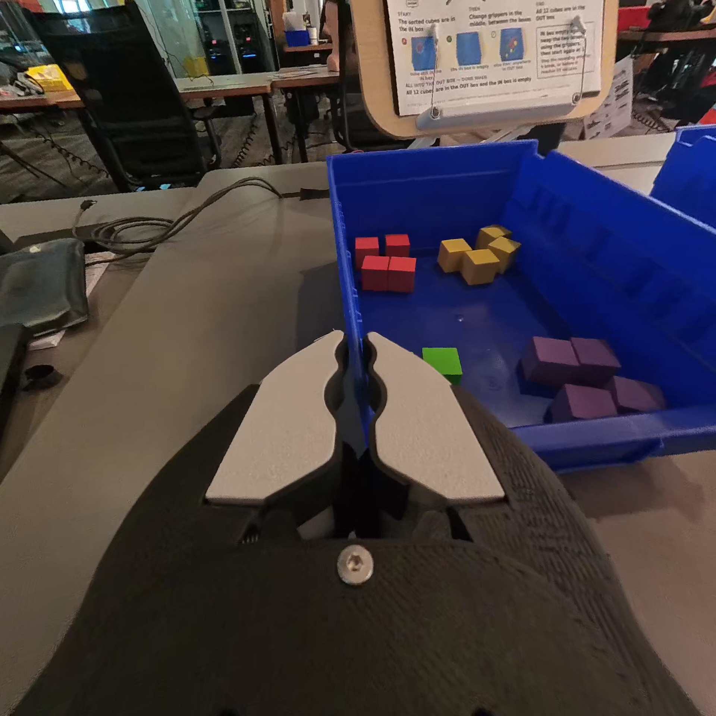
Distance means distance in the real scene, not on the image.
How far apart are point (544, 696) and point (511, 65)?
55.0cm

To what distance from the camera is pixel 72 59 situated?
1.312 m

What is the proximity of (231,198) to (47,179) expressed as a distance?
3.848 meters

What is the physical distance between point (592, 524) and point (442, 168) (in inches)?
12.40

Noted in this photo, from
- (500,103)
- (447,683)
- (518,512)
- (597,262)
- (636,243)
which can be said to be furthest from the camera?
(500,103)

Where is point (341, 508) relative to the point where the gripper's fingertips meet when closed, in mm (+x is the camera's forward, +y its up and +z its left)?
(31, -97, 9)

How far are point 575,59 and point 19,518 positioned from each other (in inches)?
27.71

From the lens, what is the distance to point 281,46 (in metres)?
3.282

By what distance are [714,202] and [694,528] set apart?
0.306 metres

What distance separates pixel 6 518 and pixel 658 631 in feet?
1.143

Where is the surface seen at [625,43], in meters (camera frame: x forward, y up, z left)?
(1.998, 2.089, -1.782)

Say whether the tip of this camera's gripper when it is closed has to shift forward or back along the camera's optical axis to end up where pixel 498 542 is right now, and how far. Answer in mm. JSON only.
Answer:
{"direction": "back", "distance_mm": 88}

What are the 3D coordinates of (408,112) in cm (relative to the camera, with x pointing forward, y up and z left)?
(36.3, 29.6, -6.1)

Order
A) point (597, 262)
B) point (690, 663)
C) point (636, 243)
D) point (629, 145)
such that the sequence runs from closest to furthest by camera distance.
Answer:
point (690, 663), point (636, 243), point (597, 262), point (629, 145)

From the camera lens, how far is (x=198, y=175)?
172.5cm

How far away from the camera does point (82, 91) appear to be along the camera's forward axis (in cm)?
141.2

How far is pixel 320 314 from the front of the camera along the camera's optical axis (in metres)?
0.293

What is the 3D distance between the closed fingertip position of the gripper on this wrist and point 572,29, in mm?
532

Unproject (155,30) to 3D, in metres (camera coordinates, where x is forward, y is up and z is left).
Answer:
(4.203, 4.584, 2.836)

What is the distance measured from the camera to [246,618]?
43mm

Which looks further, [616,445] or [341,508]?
[341,508]

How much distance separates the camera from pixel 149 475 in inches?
7.59

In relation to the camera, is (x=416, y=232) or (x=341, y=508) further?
(x=416, y=232)

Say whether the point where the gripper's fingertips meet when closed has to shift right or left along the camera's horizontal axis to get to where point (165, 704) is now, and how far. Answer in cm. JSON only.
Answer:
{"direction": "left", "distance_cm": 2.3}

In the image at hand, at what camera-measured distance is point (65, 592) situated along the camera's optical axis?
0.504 ft

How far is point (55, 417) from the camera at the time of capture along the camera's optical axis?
22.4 centimetres
